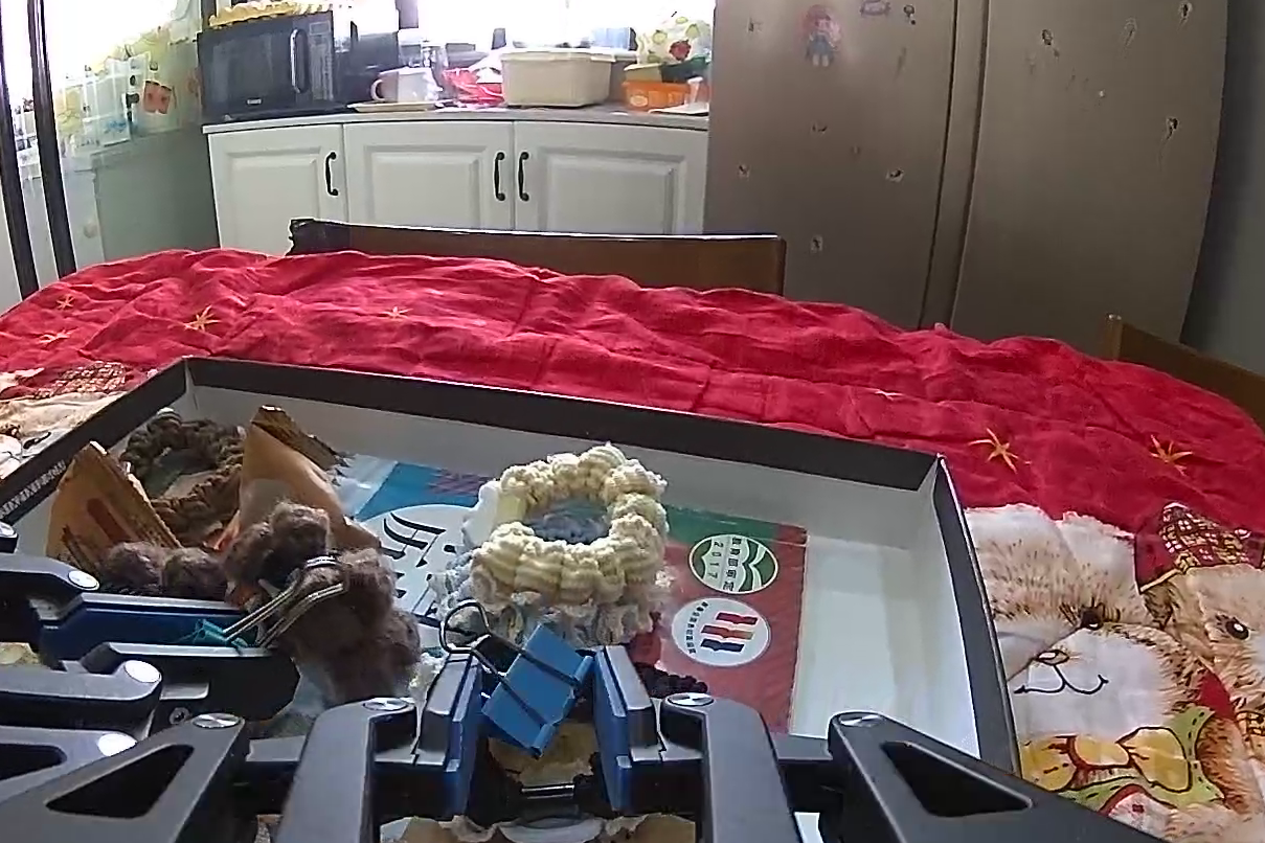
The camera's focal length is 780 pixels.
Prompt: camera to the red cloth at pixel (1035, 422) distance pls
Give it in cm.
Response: About 34.8 centimeters

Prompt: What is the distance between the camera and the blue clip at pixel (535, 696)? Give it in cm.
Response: About 13.2 centimeters

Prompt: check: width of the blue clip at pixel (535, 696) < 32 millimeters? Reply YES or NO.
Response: YES

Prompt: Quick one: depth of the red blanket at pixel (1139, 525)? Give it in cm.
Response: About 26.6 centimeters

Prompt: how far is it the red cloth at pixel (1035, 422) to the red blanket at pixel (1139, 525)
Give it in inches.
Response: About 3.8 inches

